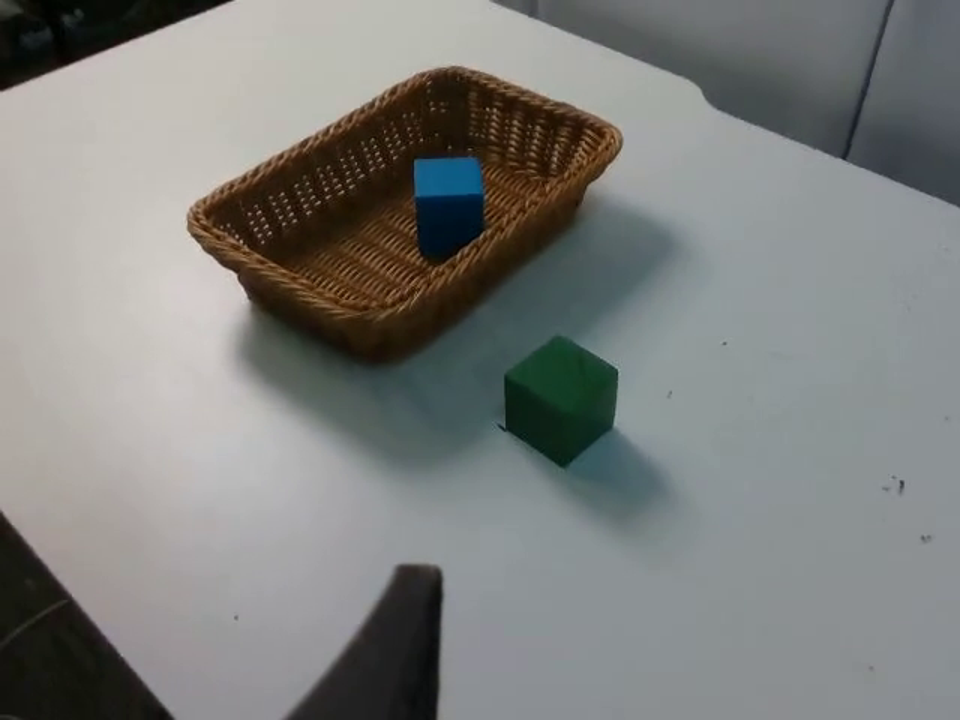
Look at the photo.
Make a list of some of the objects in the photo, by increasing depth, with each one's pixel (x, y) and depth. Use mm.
green cube: [560, 399]; 528 mm
blue cube: [447, 191]; 653 mm
brown wicker basket: [318, 234]; 712 mm

